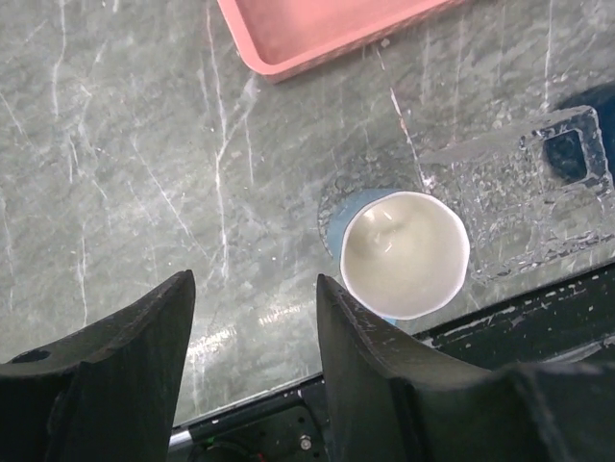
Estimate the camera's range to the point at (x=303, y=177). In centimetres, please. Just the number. 37.0
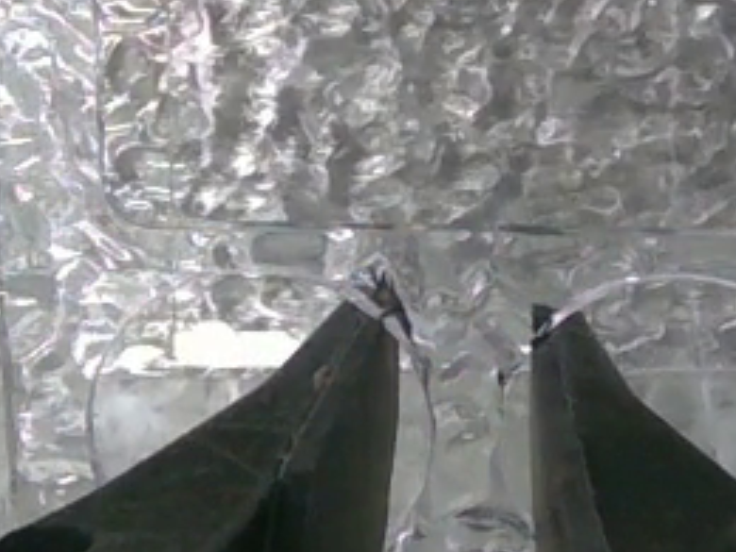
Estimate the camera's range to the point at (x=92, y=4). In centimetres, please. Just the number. 20.9
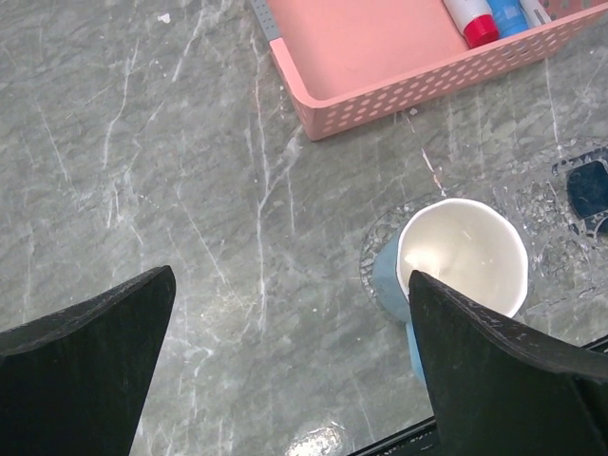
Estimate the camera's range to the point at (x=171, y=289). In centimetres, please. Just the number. 15.2
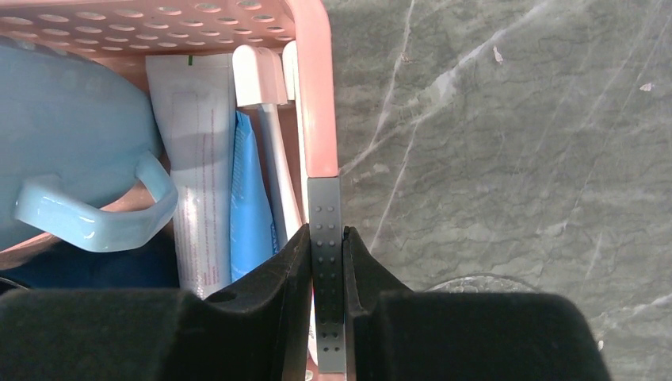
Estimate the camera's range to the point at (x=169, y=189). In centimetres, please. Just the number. 15.4
